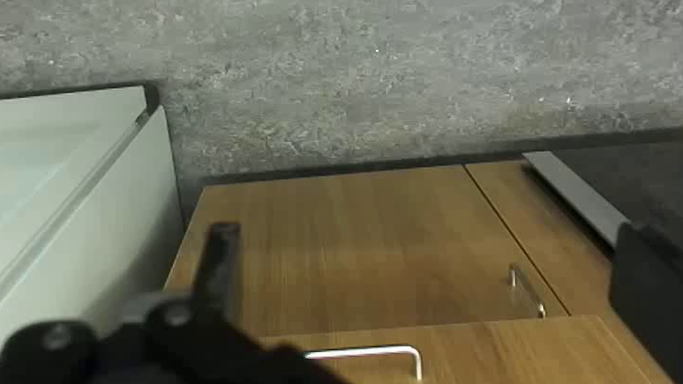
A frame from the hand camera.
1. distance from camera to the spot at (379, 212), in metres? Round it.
~1.03m
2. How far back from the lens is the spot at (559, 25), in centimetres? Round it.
~126cm
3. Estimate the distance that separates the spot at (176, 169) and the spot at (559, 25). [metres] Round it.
~0.76m
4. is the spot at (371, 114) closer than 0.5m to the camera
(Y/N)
N
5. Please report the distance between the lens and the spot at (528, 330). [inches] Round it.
~24in
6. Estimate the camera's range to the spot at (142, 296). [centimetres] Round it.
~101cm
